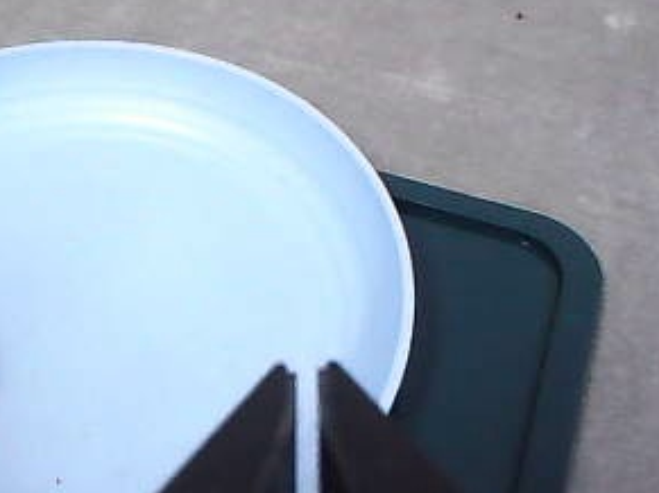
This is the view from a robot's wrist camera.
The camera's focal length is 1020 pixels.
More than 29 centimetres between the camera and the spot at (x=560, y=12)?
yes
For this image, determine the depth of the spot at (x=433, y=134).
about 36.9 centimetres
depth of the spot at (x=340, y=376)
about 12.1 centimetres
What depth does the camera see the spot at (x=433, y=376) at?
about 30.1 centimetres
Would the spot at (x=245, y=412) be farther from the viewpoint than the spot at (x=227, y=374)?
no
